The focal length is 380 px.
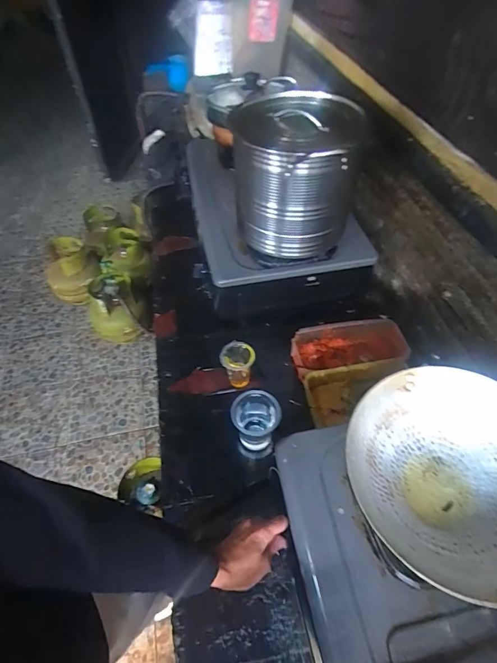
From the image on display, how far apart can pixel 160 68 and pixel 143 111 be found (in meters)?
0.21

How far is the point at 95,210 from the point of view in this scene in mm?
1935

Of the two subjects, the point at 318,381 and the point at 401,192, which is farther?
the point at 401,192

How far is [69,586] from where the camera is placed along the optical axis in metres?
0.37

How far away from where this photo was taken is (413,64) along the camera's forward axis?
92.4cm

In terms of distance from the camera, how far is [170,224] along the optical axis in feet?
4.15

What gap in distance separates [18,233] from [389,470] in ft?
7.86

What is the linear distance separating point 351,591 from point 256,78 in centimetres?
119.9

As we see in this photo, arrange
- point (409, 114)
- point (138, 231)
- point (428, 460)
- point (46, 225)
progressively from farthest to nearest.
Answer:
point (46, 225)
point (138, 231)
point (409, 114)
point (428, 460)

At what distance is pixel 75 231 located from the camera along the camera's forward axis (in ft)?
7.30

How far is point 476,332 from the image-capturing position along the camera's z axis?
77.4 cm

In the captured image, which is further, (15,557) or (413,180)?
(413,180)

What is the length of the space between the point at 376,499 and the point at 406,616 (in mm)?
138

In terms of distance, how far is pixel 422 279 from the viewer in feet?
3.08

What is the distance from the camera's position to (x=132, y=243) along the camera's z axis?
6.065 feet

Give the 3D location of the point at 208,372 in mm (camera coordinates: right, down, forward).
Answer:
(-95, 96, 890)

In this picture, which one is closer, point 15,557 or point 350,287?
point 15,557

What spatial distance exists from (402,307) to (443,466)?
1.898 ft

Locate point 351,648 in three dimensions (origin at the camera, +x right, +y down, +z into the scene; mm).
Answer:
(122, 376, 446)

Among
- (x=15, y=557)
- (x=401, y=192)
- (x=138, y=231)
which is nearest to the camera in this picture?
(x=15, y=557)

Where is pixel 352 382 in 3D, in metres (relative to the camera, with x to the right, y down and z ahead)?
(0.232, 0.113, 0.839)

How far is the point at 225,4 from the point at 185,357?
1441 mm

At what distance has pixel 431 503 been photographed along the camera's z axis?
529mm
